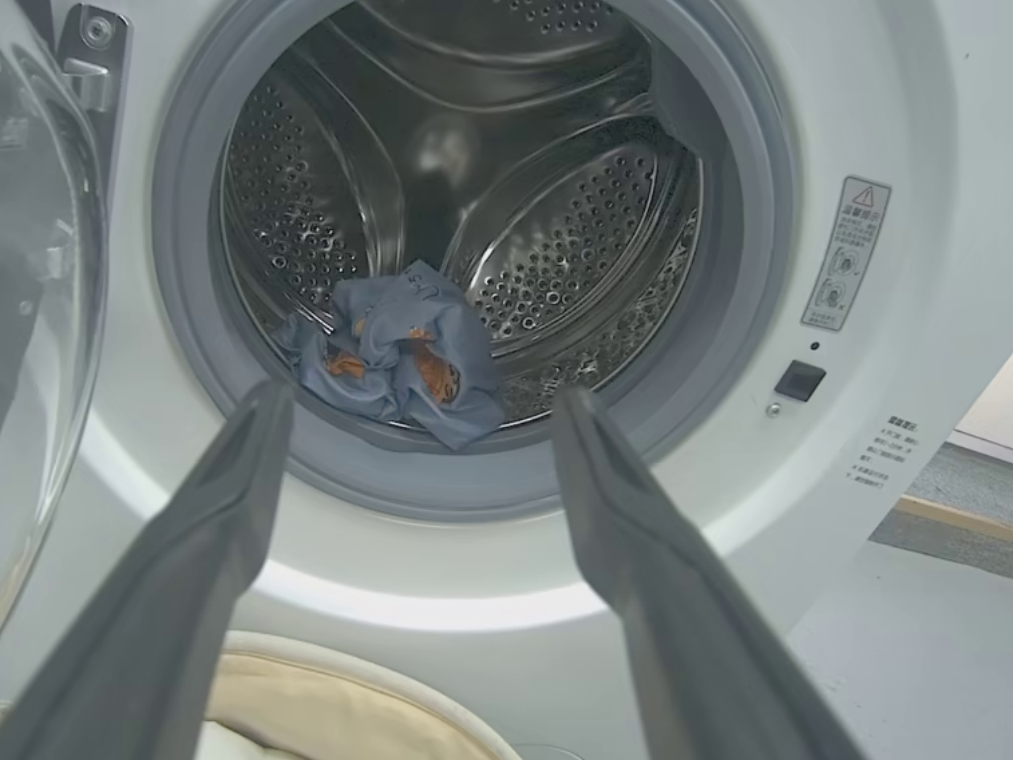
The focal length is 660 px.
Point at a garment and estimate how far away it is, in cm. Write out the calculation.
Location: (403, 367)
Edge pixels: (346, 281), (453, 449)
Span in pixels = √((453 − 346)² + (449 − 281)²) = 199 px
Actual span ≈ 14.4 cm
Depth = focal length × actual span / span in pixels = 660 × 14.4 / 199 = 47.8 cm
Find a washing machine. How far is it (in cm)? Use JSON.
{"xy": [747, 106], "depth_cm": 30.6}
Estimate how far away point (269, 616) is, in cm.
44.5
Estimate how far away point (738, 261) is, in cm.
34.8
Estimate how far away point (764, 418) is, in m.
0.39
